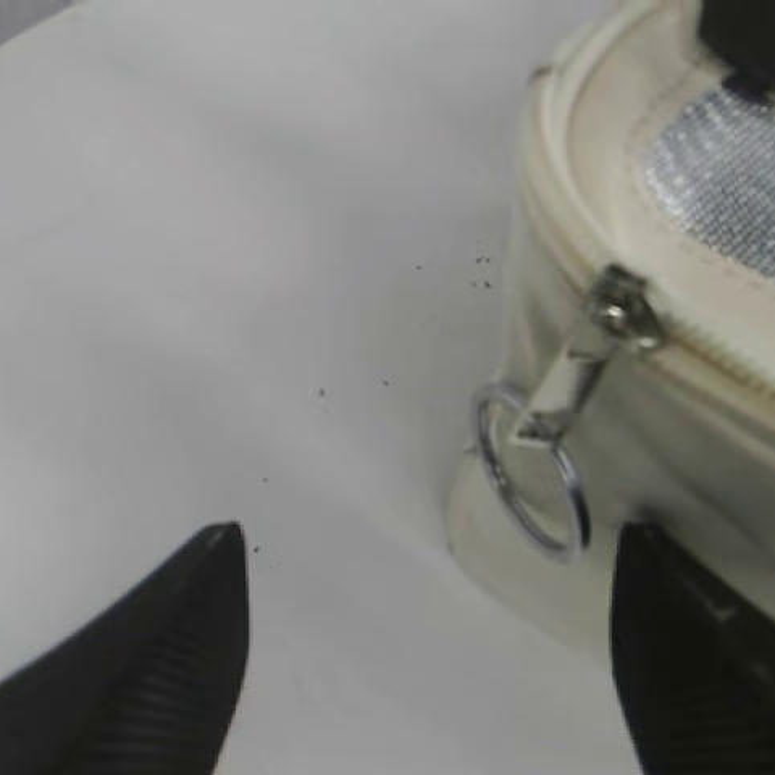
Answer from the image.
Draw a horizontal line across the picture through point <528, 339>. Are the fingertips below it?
yes
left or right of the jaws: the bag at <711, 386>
right
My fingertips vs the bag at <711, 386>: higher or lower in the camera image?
lower
